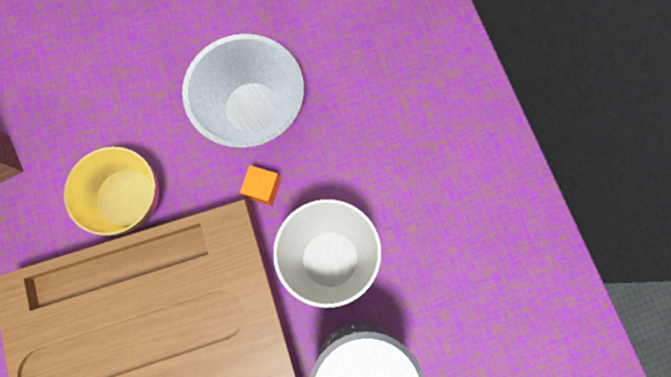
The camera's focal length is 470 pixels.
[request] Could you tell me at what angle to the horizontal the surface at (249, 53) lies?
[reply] Roughly 62°
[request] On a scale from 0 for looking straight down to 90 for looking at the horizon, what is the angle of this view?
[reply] Roughly 13°
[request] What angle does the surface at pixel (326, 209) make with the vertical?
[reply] Roughly 6°
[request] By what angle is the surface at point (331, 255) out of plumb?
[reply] Roughly 90°
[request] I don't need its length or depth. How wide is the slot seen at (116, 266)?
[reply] Roughly 3 centimetres
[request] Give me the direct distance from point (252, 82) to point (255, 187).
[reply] Roughly 10 centimetres
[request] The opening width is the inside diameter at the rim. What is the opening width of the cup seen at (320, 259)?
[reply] Roughly 7 centimetres
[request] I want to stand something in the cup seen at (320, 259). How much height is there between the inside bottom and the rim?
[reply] Roughly 7 centimetres
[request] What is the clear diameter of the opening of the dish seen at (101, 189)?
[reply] Roughly 7 centimetres
